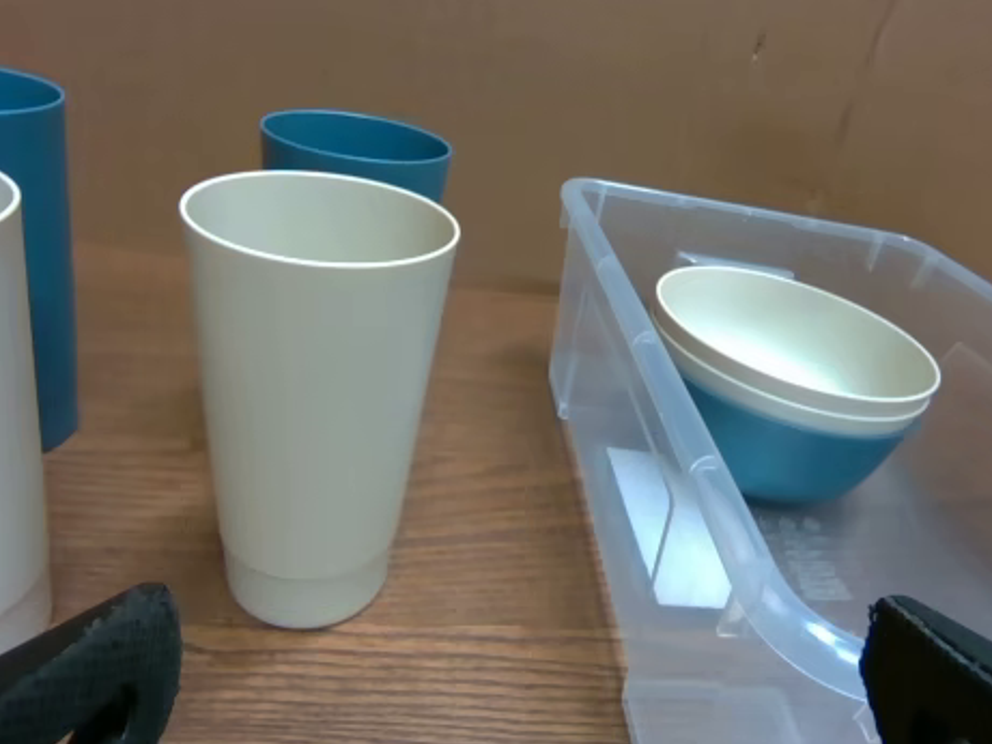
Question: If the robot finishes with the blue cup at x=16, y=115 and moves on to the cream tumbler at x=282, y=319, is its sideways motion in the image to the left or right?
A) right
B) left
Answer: A)

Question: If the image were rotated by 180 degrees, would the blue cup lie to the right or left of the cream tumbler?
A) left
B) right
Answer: B)

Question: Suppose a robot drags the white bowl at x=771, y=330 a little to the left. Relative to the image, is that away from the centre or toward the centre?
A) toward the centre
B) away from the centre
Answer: A)

